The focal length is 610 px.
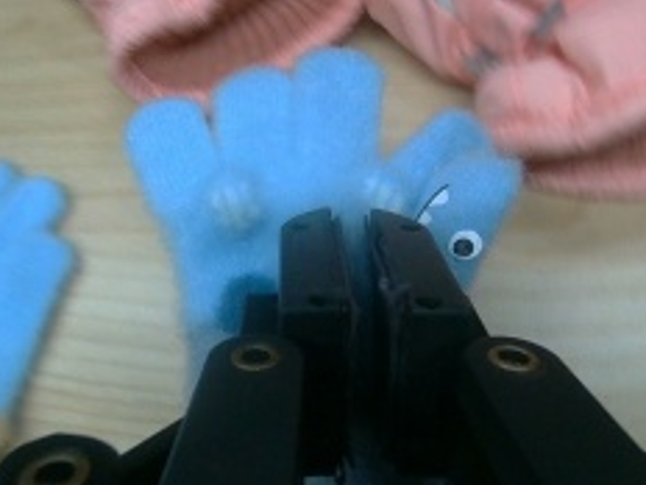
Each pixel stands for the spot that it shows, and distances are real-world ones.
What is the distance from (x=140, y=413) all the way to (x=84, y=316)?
3.9 cm

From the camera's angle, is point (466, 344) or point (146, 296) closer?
point (466, 344)

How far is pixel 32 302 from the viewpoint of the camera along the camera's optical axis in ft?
0.597

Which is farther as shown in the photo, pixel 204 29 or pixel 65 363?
pixel 204 29

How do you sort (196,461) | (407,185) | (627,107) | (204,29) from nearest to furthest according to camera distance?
(196,461) → (407,185) → (627,107) → (204,29)

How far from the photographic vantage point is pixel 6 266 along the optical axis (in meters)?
0.188

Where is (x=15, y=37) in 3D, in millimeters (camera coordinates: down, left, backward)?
(-92, 138, -261)

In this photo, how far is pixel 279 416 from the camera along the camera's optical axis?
0.201 ft

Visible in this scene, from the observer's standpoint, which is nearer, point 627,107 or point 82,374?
point 627,107

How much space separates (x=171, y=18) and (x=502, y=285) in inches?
5.14

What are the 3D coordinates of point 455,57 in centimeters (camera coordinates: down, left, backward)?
(-6.1, -4.3, -20.0)

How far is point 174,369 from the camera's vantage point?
0.175 metres

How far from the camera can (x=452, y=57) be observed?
0.201m

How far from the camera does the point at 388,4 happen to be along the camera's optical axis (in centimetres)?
20.9

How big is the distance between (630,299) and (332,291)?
0.125m

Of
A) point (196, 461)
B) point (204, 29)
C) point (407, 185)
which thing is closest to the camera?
point (196, 461)

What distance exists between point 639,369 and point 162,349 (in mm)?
131

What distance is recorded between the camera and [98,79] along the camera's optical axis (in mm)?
241

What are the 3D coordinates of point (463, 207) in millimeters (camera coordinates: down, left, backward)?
(-6, -26, -113)

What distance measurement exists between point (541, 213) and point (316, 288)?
12.8 cm

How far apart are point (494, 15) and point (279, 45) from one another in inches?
2.93

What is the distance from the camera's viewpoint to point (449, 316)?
7.6 centimetres

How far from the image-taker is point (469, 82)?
20.5cm
